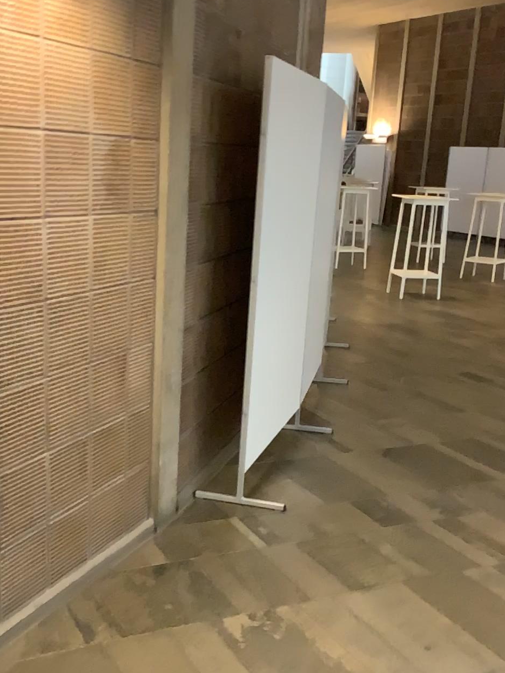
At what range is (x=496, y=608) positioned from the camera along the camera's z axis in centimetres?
307

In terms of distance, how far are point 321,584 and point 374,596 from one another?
8.1 inches

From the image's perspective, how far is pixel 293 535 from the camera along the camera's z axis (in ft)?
11.9

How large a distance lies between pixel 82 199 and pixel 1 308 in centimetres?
51

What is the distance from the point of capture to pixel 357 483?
4261mm

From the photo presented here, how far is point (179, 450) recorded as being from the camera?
3.82 metres

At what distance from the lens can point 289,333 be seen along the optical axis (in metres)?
4.66

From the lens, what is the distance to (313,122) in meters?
4.30

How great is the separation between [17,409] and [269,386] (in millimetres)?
2040

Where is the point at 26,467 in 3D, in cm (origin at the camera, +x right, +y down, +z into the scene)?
(-72, 41, 270)

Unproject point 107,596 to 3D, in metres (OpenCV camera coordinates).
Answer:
(-0.52, 0.93, 3.01)

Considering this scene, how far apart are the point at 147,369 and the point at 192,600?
91 cm

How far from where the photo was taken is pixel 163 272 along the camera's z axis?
3.44 m

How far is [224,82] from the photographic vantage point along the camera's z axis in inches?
156

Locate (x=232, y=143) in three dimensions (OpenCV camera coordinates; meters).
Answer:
(-0.10, -0.92, 4.17)

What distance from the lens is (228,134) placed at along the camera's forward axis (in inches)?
162
